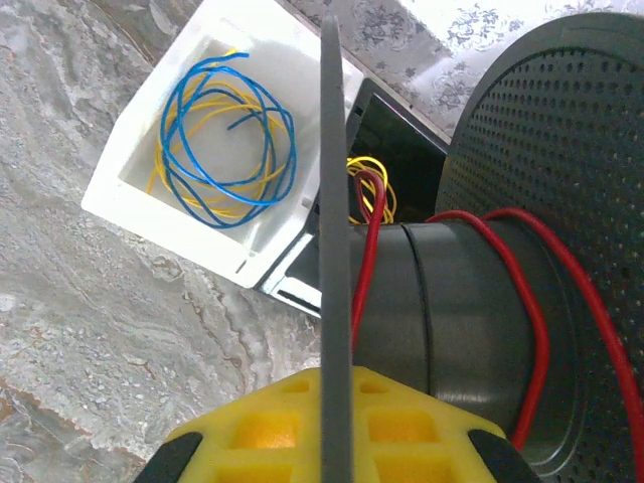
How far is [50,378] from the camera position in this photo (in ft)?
0.787

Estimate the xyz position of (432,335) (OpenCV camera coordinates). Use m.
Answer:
(0.029, 0.026, 0.109)

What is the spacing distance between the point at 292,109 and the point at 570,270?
0.281 metres

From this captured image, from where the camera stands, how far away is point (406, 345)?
4.26 inches

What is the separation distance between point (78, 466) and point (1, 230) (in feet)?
0.499

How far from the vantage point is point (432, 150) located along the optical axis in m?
0.346

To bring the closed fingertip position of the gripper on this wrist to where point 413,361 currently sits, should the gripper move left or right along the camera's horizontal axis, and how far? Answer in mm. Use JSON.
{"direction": "right", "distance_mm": 22}

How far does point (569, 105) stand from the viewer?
0.364 feet

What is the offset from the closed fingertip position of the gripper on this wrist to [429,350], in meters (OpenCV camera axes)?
(0.027, -0.005, 0.015)

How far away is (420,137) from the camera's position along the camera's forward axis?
0.338 meters

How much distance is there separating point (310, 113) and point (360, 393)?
0.293 meters

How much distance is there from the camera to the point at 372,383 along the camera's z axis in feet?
0.265

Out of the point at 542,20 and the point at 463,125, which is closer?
the point at 463,125

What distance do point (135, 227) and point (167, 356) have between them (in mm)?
94

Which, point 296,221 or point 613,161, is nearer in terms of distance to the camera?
point 613,161

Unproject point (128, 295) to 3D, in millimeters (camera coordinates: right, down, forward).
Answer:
(-136, 37, 269)

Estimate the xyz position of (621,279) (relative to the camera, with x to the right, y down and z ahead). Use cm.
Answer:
(7.1, 0.9, 9.5)

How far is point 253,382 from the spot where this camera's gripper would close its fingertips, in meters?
0.230

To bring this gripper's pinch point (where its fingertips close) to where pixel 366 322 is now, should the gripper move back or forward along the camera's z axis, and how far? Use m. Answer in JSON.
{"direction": "forward", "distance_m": 0.017}

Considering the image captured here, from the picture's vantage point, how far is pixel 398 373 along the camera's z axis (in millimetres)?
106

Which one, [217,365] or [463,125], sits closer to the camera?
[463,125]

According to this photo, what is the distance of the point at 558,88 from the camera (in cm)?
11.6

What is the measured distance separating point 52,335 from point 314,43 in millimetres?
263

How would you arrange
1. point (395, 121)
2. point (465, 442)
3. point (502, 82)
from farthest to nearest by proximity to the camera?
point (395, 121) > point (502, 82) > point (465, 442)

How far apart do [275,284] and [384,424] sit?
0.215 meters

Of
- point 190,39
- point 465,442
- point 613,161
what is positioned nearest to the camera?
point 465,442

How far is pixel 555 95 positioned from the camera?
11.6 cm
